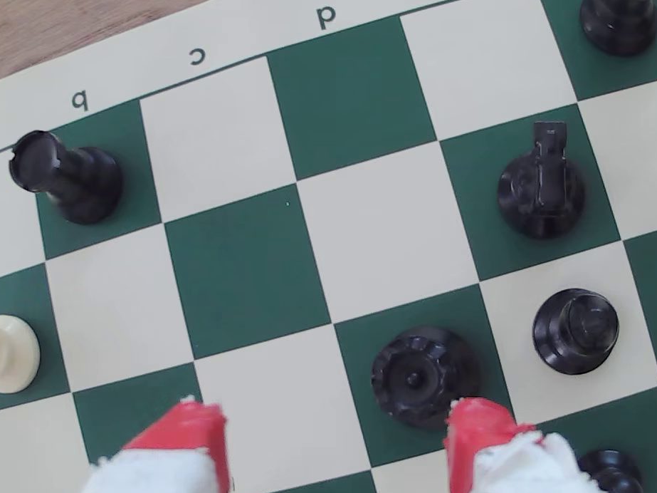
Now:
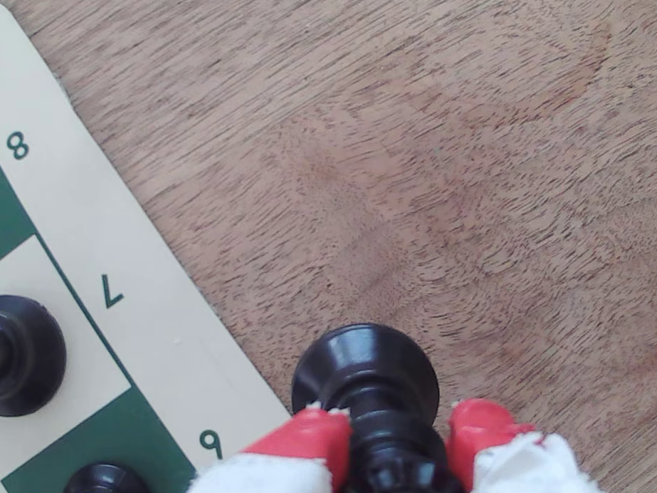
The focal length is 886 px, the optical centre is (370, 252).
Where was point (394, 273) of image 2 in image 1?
out of view
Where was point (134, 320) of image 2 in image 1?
out of view
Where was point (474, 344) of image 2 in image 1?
out of view
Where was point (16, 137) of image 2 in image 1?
out of view
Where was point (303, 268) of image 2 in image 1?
out of view
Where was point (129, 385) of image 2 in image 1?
out of view
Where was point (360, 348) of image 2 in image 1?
out of view
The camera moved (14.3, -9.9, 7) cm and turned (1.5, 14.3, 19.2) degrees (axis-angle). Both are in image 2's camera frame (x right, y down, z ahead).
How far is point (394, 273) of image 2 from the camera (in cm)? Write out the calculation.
In image 1: out of view, so can't triangulate
Depth ≈ 17.7 cm
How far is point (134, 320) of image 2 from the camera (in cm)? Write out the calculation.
In image 1: out of view, so can't triangulate
Depth ≈ 17.0 cm
